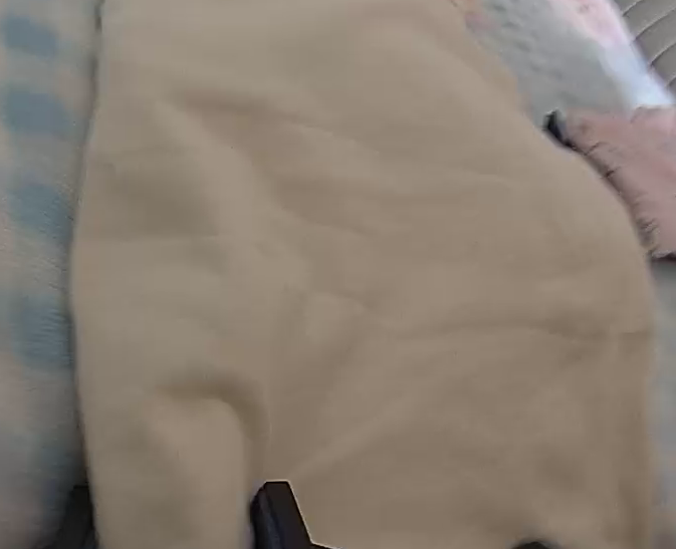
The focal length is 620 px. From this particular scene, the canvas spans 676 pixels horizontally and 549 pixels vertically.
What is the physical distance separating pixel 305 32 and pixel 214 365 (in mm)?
109

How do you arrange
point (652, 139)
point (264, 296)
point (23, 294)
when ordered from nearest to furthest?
point (23, 294), point (264, 296), point (652, 139)

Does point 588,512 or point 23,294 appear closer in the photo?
point 23,294

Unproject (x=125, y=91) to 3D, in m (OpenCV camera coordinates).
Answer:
(-0.049, -0.045, 0.139)

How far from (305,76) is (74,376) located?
0.10 metres

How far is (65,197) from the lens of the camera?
0.12 m

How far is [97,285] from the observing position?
0.367 ft

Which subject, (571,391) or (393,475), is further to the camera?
(571,391)

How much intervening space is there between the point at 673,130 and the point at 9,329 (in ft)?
1.67

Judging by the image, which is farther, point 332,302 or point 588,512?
point 588,512

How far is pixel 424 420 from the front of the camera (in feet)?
0.47

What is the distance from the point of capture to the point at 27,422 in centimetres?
9.0

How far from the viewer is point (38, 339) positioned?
0.10 metres

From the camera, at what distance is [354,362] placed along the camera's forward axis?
0.14m

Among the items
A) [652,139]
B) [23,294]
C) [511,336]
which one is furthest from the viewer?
[652,139]

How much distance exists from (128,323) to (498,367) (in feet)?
0.32

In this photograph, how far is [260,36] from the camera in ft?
0.55

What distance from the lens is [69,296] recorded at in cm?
10.8

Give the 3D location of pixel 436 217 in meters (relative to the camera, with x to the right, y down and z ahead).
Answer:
(0.027, -0.015, 0.164)

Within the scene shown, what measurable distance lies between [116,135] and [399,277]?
0.07 meters

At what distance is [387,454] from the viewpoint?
5.34 inches

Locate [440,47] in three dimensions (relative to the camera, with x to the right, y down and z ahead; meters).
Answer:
(0.038, -0.077, 0.201)
